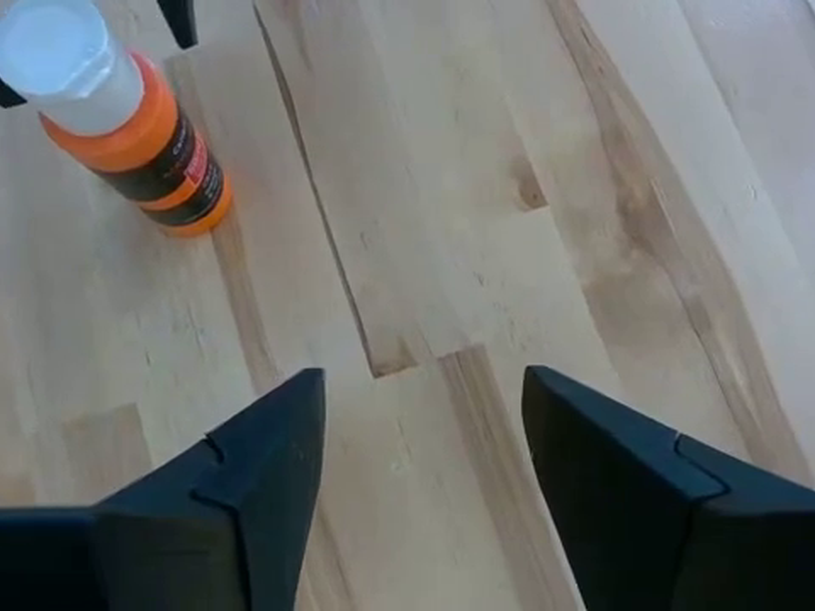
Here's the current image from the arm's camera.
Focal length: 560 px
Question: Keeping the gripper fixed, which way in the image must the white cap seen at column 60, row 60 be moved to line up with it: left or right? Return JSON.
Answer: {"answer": "right"}

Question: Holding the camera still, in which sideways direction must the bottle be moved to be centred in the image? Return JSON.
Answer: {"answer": "right"}

